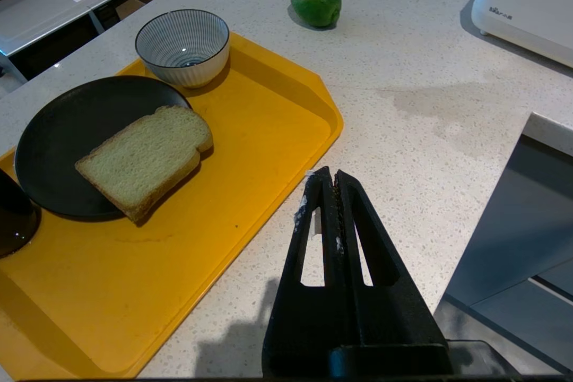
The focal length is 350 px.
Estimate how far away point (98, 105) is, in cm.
43.6
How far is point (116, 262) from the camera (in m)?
0.35
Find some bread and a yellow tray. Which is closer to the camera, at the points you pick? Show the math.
Bread: pixel (147, 156), depth ≈ 37.2 cm
Yellow tray: pixel (258, 133), depth ≈ 43.6 cm
Depths: 37.2 < 43.6
Closer: bread
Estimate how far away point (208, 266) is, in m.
0.35
